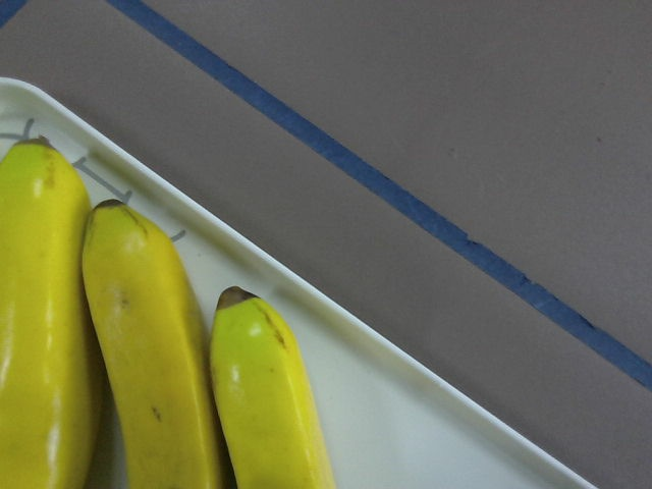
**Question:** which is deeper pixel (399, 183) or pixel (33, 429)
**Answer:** pixel (399, 183)

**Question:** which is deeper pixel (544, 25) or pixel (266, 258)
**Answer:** pixel (544, 25)

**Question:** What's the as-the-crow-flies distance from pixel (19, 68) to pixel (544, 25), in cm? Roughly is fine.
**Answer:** 25 cm

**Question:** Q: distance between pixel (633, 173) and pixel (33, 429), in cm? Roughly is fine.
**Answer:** 27 cm

